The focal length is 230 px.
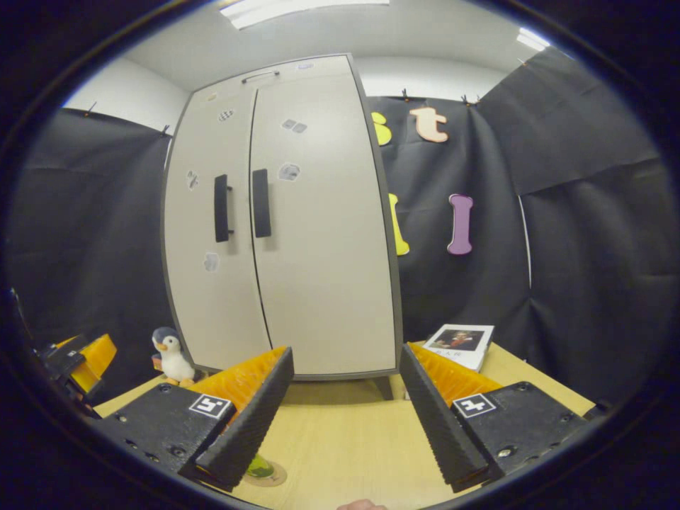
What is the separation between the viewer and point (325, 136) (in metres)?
0.393

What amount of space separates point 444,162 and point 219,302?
100.5 cm

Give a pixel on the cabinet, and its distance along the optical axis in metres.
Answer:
(313,283), 0.410 metres

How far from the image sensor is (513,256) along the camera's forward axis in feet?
2.610

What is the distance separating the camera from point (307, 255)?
40.7cm

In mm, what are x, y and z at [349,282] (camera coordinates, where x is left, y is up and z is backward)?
(-17, -56, -406)

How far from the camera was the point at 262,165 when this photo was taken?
40.3 cm

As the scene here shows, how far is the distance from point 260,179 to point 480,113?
1166 millimetres

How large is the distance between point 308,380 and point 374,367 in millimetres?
150

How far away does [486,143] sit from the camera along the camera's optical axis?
2.571 ft

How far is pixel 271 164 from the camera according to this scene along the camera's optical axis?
1.310 ft

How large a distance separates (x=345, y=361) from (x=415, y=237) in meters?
0.634

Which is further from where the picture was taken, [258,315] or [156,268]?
[156,268]

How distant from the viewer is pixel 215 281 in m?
0.435

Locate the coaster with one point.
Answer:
[273, 479]

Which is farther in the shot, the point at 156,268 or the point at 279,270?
the point at 156,268

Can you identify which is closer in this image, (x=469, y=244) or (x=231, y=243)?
(x=231, y=243)

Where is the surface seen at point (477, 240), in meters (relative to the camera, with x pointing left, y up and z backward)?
(-0.590, 0.074, -0.846)

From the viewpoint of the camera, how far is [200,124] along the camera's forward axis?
420mm
